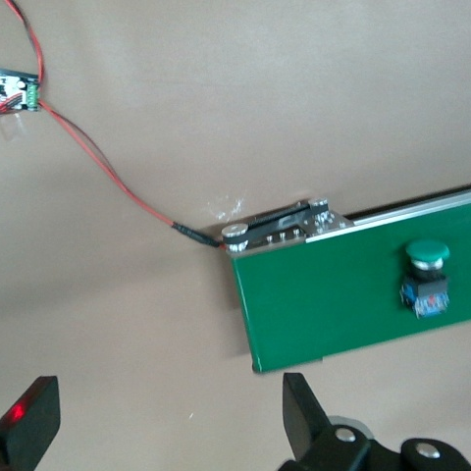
| TCP to the green-capped button at 426,250 along tool axis | 23.7 cm |
| fingertip line-up move for the small circuit board at 5,83 | 18.0 cm left / 19.7 cm up |
| the small circuit board at 5,83 forward separation from the gripper tips along the gripper's axis | 22.7 cm |
| the green-capped button at 426,250 sideways correction | 25.1 cm right |
| in-hand camera vertical offset from the tool axis to the green-capped button at 426,250 | 3.0 cm up |
